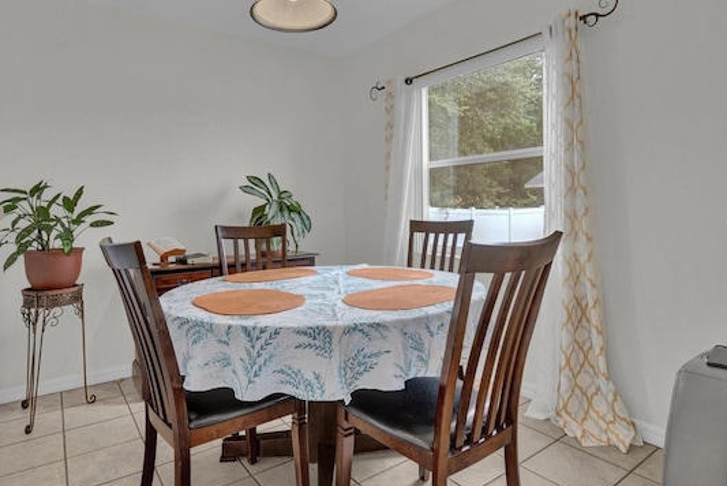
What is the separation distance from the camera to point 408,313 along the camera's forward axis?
130 centimetres

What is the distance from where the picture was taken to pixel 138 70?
2838mm

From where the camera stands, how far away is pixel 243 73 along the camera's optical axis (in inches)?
130

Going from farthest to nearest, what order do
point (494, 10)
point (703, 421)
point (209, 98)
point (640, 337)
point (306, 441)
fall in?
point (209, 98), point (494, 10), point (640, 337), point (306, 441), point (703, 421)

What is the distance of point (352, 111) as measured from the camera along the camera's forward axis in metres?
3.75

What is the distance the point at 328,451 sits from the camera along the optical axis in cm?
157

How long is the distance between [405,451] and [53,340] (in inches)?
97.5

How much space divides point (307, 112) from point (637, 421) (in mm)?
3070

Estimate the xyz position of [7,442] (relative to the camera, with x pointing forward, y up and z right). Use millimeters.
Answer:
(2017, -962, -1719)

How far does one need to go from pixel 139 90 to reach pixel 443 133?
2.15 m

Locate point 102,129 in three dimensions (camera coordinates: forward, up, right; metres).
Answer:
(2.72, 0.76, -1.73)

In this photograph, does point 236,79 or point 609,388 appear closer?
point 609,388

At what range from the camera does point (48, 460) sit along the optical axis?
1874 mm

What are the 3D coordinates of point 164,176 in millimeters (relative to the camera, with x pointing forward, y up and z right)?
(2960, 472, -1422)

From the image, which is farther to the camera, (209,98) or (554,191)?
(209,98)

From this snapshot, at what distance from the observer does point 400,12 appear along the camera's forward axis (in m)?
2.97

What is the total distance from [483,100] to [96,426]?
9.61 feet

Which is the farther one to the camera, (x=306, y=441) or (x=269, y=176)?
(x=269, y=176)

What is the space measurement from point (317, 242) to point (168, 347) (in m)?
2.55

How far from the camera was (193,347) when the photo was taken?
1.26m

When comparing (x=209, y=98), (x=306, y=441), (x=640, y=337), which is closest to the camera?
(x=306, y=441)

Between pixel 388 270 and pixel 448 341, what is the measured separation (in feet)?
3.27

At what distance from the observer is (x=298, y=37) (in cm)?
335
